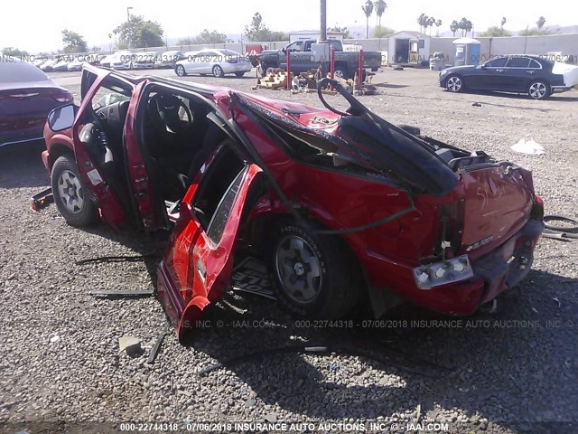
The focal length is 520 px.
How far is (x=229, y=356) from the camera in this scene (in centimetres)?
334

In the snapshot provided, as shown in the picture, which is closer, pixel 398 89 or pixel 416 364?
pixel 416 364

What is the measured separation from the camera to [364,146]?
10.1ft

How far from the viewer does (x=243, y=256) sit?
13.3ft

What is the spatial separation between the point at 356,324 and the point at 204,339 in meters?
1.06

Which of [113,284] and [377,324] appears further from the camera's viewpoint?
[113,284]

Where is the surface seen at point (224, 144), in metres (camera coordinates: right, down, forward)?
(-0.48, -0.54, 3.88)

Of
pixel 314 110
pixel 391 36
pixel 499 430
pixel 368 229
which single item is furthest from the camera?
pixel 391 36

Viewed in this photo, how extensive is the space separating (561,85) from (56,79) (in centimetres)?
2831

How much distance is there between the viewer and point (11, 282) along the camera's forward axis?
14.4ft

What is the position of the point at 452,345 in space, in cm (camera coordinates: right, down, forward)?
(107, 84, 339)

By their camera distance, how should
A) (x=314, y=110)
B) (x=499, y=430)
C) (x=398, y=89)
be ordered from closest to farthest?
(x=499, y=430) → (x=314, y=110) → (x=398, y=89)

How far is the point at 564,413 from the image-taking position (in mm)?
2754

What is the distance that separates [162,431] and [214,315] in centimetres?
116

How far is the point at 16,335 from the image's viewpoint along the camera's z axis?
11.8ft

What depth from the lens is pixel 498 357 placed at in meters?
3.25

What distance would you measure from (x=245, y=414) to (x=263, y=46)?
4330cm

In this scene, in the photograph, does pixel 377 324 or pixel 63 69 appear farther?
pixel 63 69

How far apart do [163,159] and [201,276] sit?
6.67 feet

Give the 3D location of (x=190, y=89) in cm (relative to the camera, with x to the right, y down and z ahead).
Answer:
(-78, -101, 411)

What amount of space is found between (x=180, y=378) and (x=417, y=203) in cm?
176

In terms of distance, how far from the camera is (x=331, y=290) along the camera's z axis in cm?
334

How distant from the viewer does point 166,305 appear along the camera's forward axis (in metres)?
3.72
